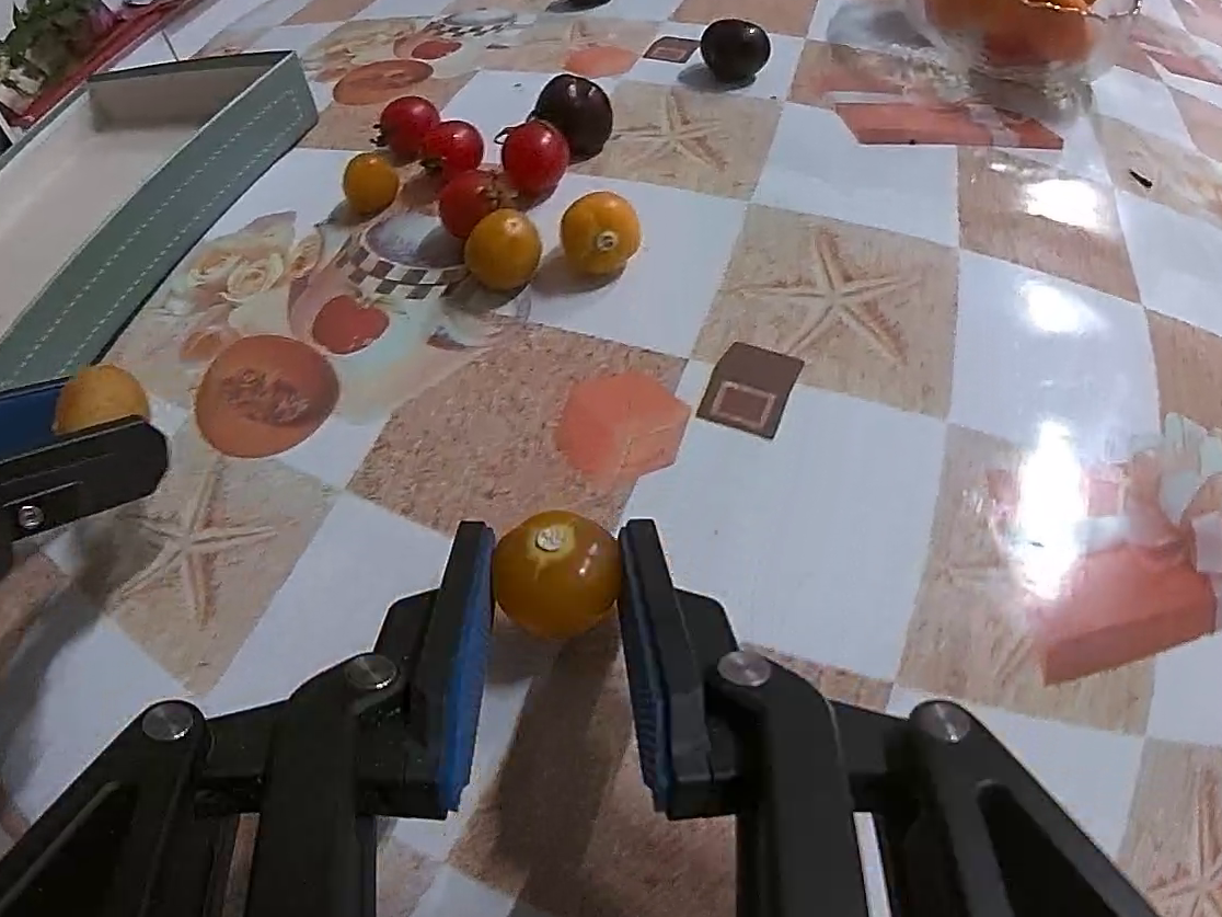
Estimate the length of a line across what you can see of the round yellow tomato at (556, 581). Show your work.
True size ≈ 2.3 cm
Endpoints: (556, 509), (556, 640)
Size in the image = 640 - 509 = 131 px
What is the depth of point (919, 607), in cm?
11.5
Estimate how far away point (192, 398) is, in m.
0.18
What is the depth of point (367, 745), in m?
0.07
